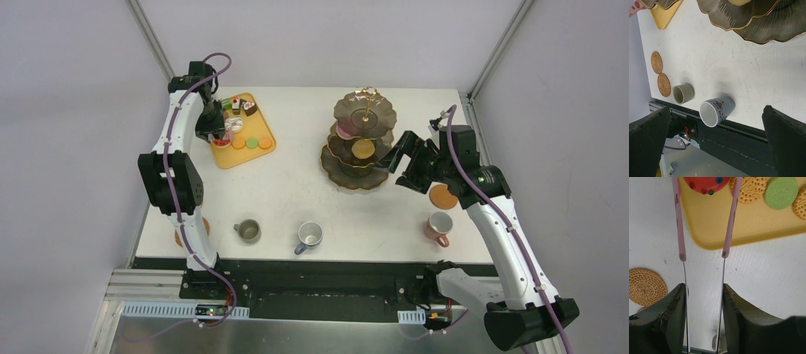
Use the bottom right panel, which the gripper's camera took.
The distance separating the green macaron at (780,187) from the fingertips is 17.6 cm.
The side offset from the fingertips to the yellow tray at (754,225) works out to 7.7 cm to the right.
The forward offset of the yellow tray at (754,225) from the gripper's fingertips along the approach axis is 13.1 cm.
